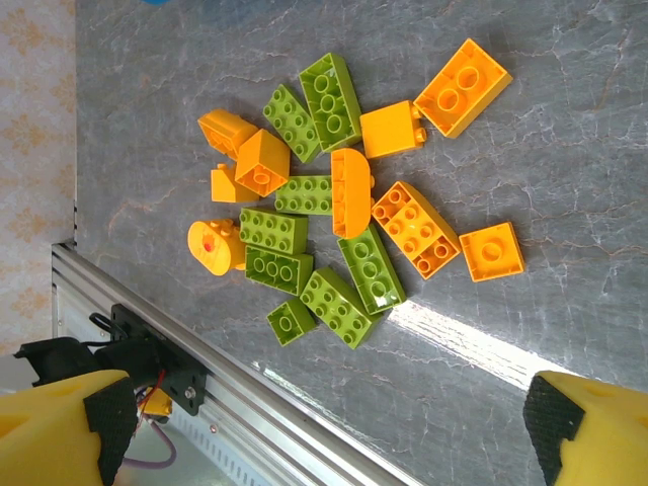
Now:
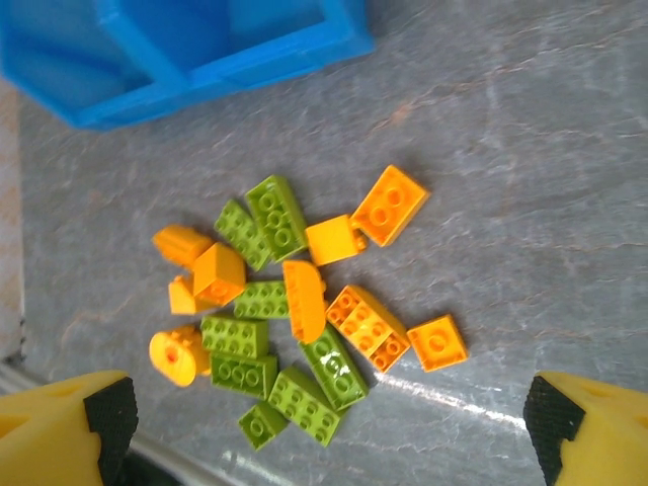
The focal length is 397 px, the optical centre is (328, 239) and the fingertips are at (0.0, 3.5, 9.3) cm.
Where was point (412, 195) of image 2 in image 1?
[490, 76]
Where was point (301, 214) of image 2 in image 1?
[357, 100]
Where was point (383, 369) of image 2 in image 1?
[426, 273]
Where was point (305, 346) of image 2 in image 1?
[344, 245]
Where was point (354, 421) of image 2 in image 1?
[386, 329]
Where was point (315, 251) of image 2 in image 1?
[368, 142]
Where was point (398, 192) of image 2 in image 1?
[473, 73]
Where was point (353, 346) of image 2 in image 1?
[397, 248]
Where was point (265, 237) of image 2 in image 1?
[315, 125]
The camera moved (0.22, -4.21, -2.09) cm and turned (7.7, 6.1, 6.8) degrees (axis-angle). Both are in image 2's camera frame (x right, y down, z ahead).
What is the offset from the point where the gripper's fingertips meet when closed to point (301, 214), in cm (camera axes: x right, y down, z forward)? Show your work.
Match in image 1: (357, 100)
Lens distortion: small
Corrected for the turn = (357, 100) rotated by (-7.7, -6.1, -6.8) degrees = (301, 158)
Shift in y = 158 - 214 = -56 px
Pixels from centre = 158 - 239 = -81 px
Depth = (focal length * move down - pixels from centre * move ahead) / shift = (397 * (-4.21) - (-81) * (-2.09)) / (-56) = (-1671.37 - 169.29) / (-56) = -1840.66 / (-56) = 32.9 cm
Right of the camera = (x - centre x) * depth / focal length = (301 - 328) * 32.9 / 397 = -2.2 cm
Down from the camera = (y - centre y) * depth / focal length = (214 - 239) * 32.9 / 397 = -2.1 cm
From the fingertips = (right, down, depth) - fingertips = (-2.2, -2.1, 32.9) - (0.0, 3.5, 9.3) = (-2.2, -5.6, 23.6) cm
Between the fingers? no
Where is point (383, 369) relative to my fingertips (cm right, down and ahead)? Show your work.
Match in image 1: (426, 273)
Lens distortion: small
Corrected for the turn = (426, 273) rotated by (-7.7, -6.1, -6.8) degrees = (390, 317)
Shift in y = 317 - 369 = -52 px
Pixels from centre = 317 - 239 = 78 px
Depth = (focal length * move down - pixels from centre * move ahead) / shift = (397 * (-4.21) - 78 * (-2.09)) / (-52) = (-1671.37 - (-163.02)) / (-52) = -1508.35 / (-52) = 29.0 cm
Right of the camera = (x - centre x) * depth / focal length = (383 - 328) * 29.0 / 397 = 4.0 cm
Down from the camera = (y - centre y) * depth / focal length = (369 - 239) * 29.0 / 397 = 9.5 cm
From the fingertips = (right, down, depth) - fingertips = (4.0, 9.5, 29.0) - (0.0, 3.5, 9.3) = (4.0, 6.0, 19.7) cm
Between the fingers? no
